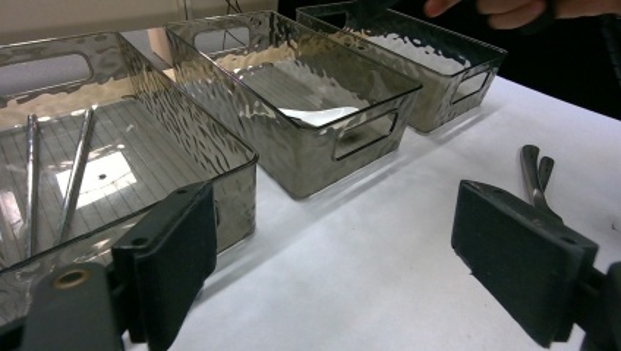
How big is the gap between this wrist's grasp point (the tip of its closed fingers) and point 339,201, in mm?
177

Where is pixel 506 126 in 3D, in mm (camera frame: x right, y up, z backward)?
(260, 66, -420)

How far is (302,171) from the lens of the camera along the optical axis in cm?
26.0

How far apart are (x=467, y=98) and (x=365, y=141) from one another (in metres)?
0.16

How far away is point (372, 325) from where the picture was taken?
20.7 cm

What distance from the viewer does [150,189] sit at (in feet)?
0.90

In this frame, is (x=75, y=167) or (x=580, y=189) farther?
(x=580, y=189)

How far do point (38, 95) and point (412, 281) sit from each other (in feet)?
1.30

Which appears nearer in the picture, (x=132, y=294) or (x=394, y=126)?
(x=132, y=294)

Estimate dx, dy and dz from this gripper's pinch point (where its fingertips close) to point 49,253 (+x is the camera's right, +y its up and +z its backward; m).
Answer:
(-0.125, -0.027, -0.026)

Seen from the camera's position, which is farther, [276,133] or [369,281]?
[276,133]

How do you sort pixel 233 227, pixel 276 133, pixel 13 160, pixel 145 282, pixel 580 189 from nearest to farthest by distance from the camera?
1. pixel 145 282
2. pixel 233 227
3. pixel 276 133
4. pixel 13 160
5. pixel 580 189

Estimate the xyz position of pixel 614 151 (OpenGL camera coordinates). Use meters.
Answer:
(0.388, 0.031, -0.403)

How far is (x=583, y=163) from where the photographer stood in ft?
1.23

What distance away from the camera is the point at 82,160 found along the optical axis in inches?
11.50

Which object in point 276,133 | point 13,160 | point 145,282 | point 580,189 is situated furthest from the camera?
point 580,189

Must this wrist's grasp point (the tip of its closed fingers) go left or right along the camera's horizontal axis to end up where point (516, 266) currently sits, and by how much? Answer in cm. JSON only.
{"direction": "right", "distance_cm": 3.7}

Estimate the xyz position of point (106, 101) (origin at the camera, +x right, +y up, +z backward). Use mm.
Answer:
(-234, 85, -362)

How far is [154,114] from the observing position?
341mm

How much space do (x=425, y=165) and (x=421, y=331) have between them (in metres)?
0.18

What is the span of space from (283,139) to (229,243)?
9.1 centimetres

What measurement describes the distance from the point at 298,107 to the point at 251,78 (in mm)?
97

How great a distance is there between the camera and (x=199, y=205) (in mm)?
85

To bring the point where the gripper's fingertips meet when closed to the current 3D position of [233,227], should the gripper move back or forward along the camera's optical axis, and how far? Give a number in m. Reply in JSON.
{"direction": "forward", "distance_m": 0.112}

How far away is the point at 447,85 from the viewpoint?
0.34 m

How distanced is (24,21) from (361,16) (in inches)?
24.58

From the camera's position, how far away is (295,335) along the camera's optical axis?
198 mm
